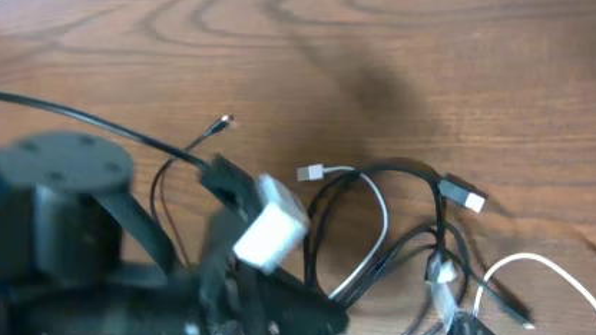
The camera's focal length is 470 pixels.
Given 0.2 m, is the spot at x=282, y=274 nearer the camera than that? no
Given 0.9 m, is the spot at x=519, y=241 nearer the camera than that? yes
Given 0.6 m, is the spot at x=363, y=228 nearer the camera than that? yes
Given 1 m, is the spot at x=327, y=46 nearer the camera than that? yes
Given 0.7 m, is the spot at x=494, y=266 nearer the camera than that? yes
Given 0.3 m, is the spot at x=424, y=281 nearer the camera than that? no
